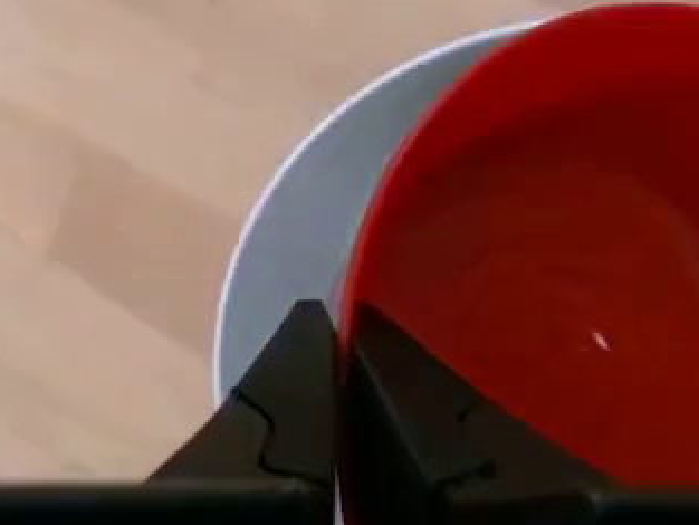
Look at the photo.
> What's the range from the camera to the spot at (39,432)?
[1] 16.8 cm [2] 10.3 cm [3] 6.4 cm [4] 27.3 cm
4
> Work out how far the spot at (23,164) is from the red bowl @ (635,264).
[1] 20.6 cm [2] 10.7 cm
1
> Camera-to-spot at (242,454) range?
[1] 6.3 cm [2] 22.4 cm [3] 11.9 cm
1
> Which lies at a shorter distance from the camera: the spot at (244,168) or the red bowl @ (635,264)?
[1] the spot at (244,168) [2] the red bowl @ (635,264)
2
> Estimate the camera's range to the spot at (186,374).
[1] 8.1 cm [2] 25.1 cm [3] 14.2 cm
2
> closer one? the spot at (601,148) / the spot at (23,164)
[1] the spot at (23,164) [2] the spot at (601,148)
2
